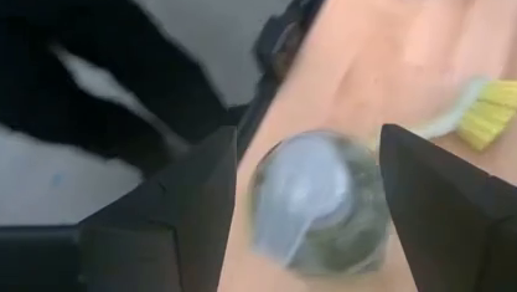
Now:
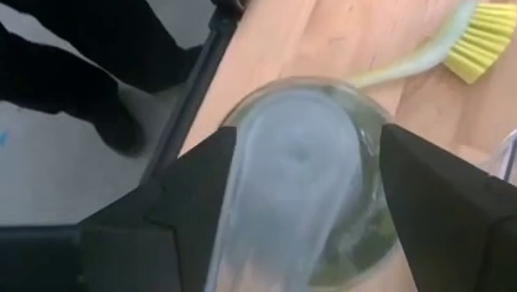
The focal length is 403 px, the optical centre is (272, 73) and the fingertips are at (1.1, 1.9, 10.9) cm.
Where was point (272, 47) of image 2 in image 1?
[307, 110]
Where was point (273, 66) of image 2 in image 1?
[307, 127]
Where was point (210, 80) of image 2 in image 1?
[252, 134]
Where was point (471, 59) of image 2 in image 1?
[480, 128]
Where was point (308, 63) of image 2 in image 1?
[337, 126]
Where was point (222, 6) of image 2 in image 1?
[267, 74]
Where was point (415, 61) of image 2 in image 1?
[432, 127]
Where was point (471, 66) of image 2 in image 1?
[479, 135]
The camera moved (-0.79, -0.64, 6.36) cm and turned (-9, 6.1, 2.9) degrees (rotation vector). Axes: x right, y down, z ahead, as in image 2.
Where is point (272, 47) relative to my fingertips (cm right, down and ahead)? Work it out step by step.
Match in image 1: (307, 110)
Lens distortion: small
Without the rotation = (307, 110) rotated by (9, -6.1, -2.9) degrees = (264, 46)
Parallax in x = 264 - 272 = -8 px, too small to triangulate
Depth by eye: about 34.6 cm
Right of the camera = (x - centre x) * depth / focal length = (272 - 272) * 34.6 / 403 = 0.0 cm
Down from the camera = (y - centre y) * depth / focal length = (47 - 73) * 34.6 / 403 = -2.2 cm
From the fingertips = (right, down, depth) - fingertips = (0.0, -2.2, 34.6) - (1.1, 1.9, 10.9) = (-1.1, -4.1, 23.7) cm
Would closing now pinch that exact spot? no
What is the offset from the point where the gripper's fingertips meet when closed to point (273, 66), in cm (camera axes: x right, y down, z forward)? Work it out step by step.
Match in image 1: (307, 127)
Lens distortion: small
Without the rotation = (307, 127) rotated by (9, -6.1, -2.9) degrees = (265, 63)
Parallax in x = 265 - 273 = -8 px, too small to triangulate
Depth by eye: about 34.0 cm
Right of the camera = (x - centre x) * depth / focal length = (273 - 272) * 34.0 / 403 = 0.1 cm
Down from the camera = (y - centre y) * depth / focal length = (66 - 73) * 34.0 / 403 = -0.6 cm
From the fingertips = (right, down, depth) - fingertips = (0.1, -0.6, 34.0) - (1.1, 1.9, 10.9) = (-1.0, -2.5, 23.1) cm
Would closing now pinch that exact spot? no
